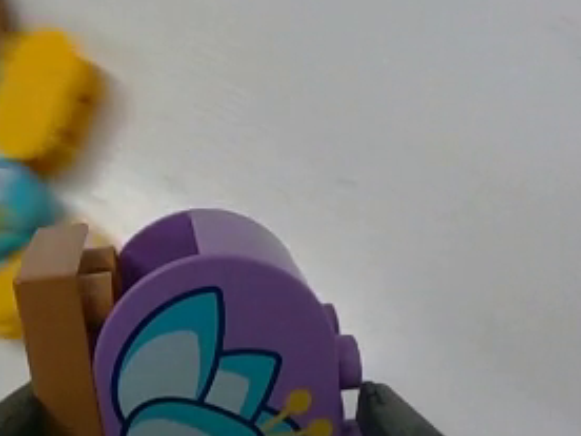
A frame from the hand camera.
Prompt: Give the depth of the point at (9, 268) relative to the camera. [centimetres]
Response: 34.9 cm from the camera.

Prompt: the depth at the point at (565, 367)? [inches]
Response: The camera is 13.5 in from the point at (565, 367).

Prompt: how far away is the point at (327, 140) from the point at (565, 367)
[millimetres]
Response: The distance is about 143 mm.

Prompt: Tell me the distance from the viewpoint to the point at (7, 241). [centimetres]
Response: Depth: 35.0 cm.

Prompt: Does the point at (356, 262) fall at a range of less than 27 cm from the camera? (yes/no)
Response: No

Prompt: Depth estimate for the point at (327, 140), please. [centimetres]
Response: Roughly 38.5 cm.

